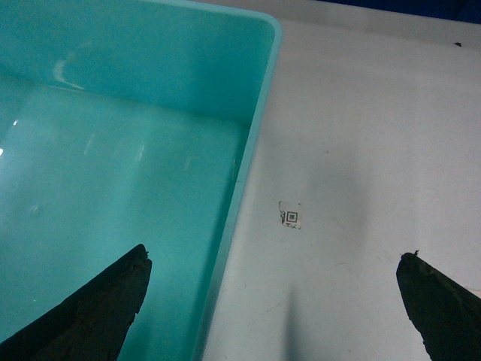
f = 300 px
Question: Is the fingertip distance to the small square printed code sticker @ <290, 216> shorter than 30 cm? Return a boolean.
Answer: true

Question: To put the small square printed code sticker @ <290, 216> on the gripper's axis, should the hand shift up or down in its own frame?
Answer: down

